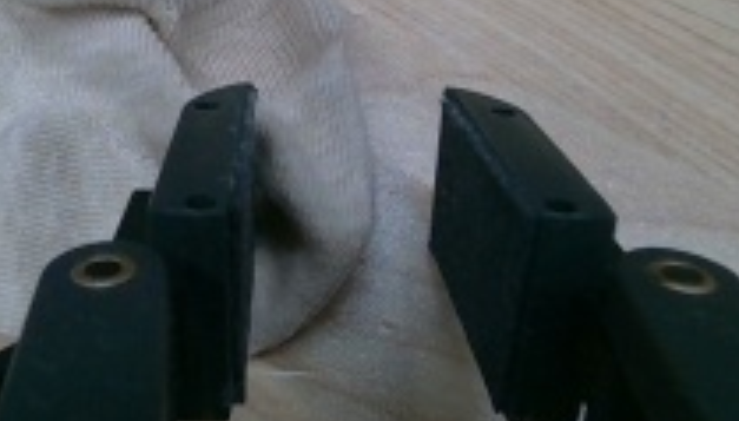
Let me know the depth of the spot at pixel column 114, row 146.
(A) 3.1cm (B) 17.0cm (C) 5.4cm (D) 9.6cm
(D) 9.6cm
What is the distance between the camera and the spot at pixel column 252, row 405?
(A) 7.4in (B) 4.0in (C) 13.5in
(B) 4.0in
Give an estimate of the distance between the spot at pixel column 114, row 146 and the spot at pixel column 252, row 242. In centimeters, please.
2.3cm
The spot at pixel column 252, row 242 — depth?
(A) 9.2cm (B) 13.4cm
(A) 9.2cm
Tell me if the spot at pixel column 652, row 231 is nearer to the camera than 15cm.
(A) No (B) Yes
(B) Yes
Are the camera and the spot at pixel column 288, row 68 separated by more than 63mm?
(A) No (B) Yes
(B) Yes
